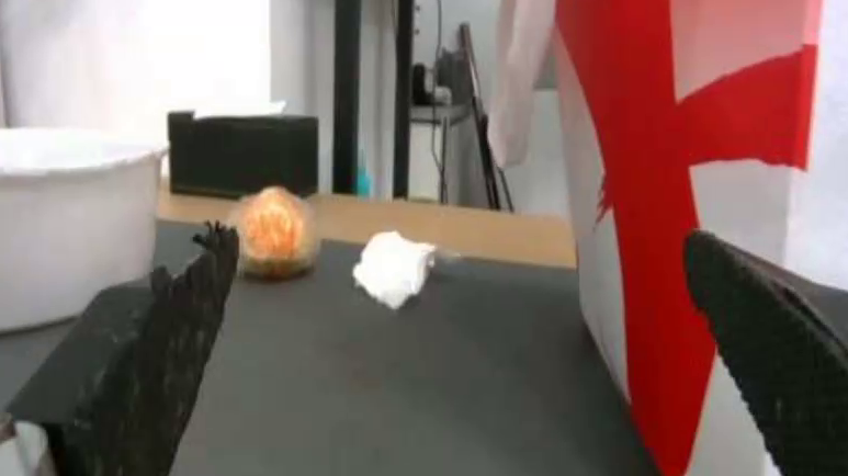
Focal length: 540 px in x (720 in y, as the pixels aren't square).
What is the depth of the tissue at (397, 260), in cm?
51.6
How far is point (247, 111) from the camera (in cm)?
79.3
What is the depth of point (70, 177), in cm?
36.8
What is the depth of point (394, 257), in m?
0.513
